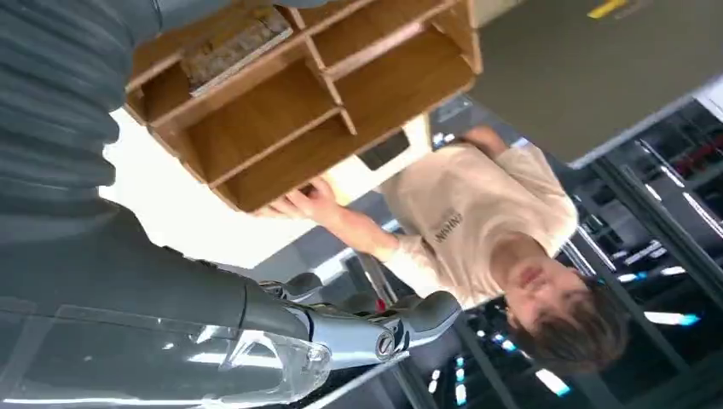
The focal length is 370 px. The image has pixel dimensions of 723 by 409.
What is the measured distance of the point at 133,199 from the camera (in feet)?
1.278

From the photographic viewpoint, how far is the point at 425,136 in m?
0.648

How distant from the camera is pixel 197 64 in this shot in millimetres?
179

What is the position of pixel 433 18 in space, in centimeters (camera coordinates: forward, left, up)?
(26.8, -5.2, 13.8)

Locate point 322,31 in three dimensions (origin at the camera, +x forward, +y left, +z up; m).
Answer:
(0.237, 0.025, 0.113)

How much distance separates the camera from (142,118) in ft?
0.669

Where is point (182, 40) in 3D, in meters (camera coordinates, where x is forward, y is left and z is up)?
(0.186, 0.091, 0.085)

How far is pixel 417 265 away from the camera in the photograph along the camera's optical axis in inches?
34.43

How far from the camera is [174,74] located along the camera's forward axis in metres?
0.212

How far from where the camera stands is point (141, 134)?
31.7cm

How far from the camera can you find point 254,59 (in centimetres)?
17.4

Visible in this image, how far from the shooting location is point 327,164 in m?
0.262
